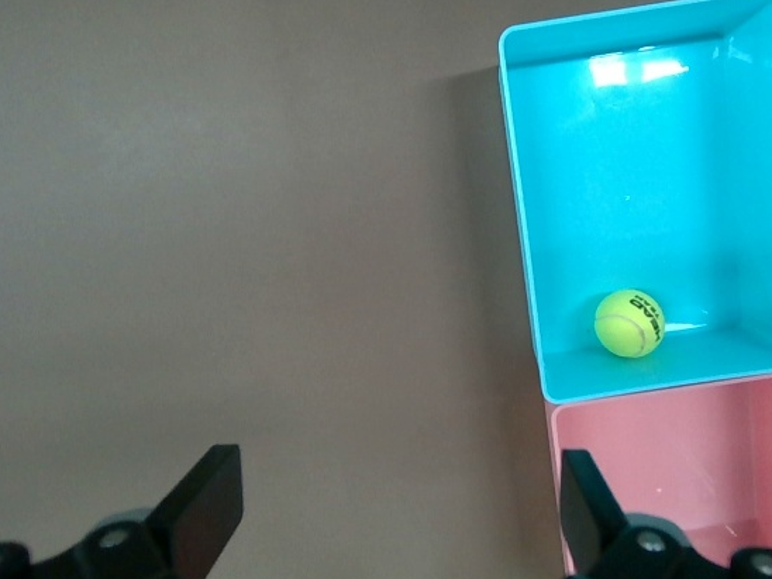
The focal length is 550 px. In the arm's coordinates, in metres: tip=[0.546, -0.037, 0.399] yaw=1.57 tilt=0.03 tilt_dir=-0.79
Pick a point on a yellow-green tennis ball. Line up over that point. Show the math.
Yellow-green tennis ball: pixel (630, 323)
Spot straight below the gripper: (434, 269)
Gap right in the image ≈ 0.186 m
Gap up in the image ≈ -0.046 m
Image right, in the arm's axes = (cos(yaw), sin(yaw)) = (cos(1.57), sin(1.57)) = (0.001, 1.000)
Image up, in the arm's axes = (-sin(yaw), cos(yaw)) = (-1.000, 0.001)
Move = gap right · image right + gap up · image up = 0.186 · (0.001, 1.000) + (-0.046) · (-1.000, 0.001) = (0.046, 0.186) m
Target = tip + move = (0.546, -0.037) + (0.046, 0.186) = (0.592, 0.149) m
Length of the move = √(0.046² + 0.186²) = 0.192 m
Lined up to begin with (within 0.02 m)? 0.192 ≥ 0.02, so no
